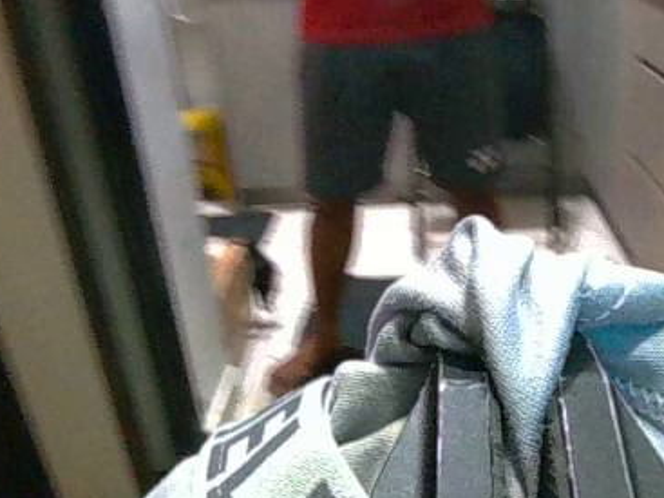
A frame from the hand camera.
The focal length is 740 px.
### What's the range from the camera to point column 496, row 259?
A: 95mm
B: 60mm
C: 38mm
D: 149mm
A

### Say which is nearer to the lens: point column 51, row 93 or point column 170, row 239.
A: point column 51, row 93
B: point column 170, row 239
A

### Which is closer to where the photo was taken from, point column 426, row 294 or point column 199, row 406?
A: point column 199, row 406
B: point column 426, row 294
B

